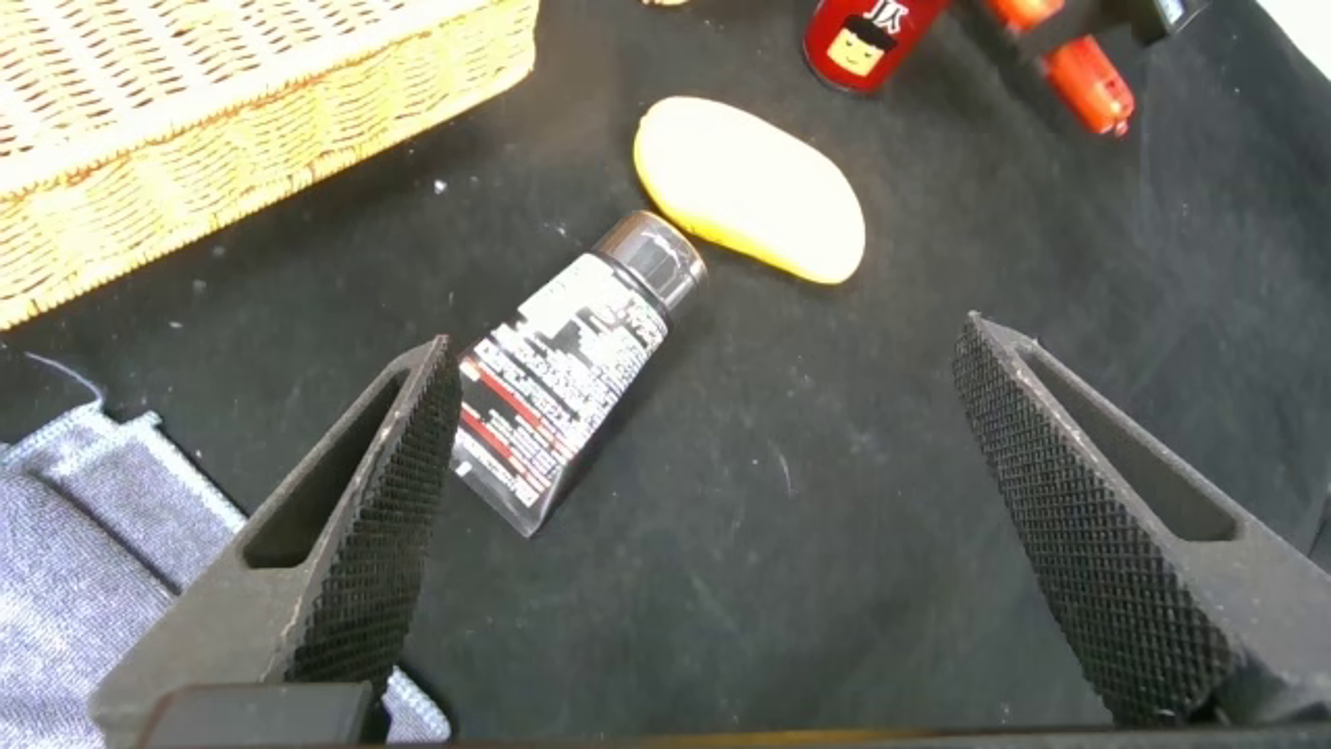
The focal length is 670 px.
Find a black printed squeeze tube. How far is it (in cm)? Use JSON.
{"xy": [564, 385], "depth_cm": 26.2}
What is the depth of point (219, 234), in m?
0.27
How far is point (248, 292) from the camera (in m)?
0.26
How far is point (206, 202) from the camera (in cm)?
25.3
